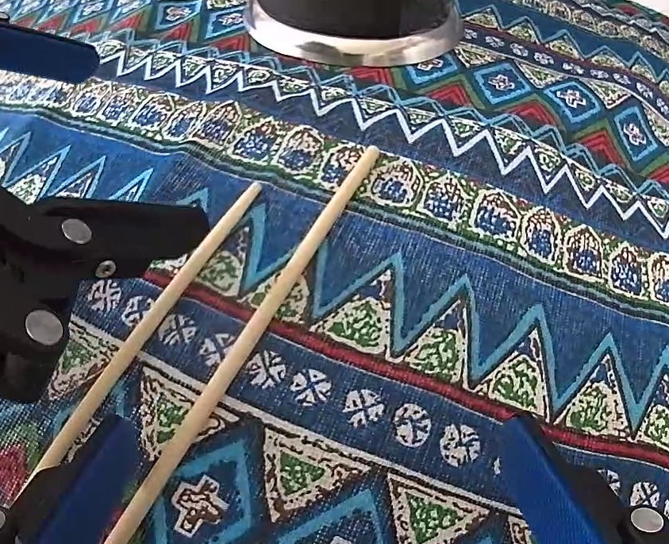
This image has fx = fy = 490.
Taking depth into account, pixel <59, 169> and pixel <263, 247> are 99 millimeters apart.
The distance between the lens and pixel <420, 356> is 136 millimeters.
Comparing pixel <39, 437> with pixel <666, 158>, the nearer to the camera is pixel <39, 437>.
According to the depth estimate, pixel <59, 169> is 176 millimeters from the camera.
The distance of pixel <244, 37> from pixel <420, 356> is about 186 millimeters.
